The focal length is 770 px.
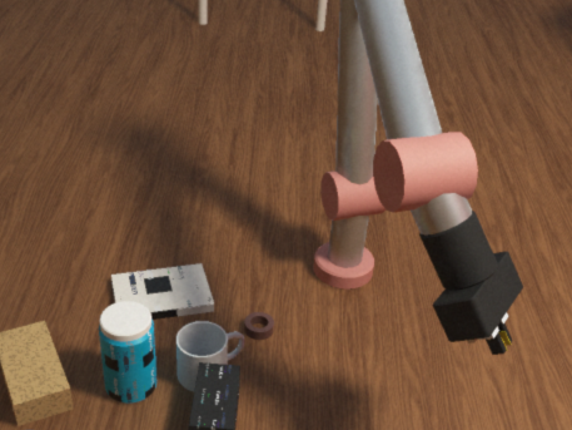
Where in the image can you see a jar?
(128, 351)

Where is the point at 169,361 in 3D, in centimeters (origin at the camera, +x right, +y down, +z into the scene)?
(-19.8, 24.9, 129.3)

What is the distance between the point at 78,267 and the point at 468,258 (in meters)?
0.820

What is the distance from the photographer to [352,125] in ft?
4.383

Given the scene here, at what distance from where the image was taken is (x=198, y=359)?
1.197 metres

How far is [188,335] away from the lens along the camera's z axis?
1.264 m

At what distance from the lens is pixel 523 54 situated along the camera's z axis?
245.5cm

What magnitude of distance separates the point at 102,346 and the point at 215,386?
185mm

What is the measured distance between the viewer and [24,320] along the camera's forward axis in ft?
4.426

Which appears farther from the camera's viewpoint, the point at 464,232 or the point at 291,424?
the point at 291,424

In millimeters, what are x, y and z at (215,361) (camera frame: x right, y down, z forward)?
(-111, 233, 1212)

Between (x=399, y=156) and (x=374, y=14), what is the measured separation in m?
0.282

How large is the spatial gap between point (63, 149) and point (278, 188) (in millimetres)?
532

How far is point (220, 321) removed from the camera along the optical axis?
4.535 ft

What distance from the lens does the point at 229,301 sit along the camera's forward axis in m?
1.428

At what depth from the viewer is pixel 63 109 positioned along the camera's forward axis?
199.4 centimetres
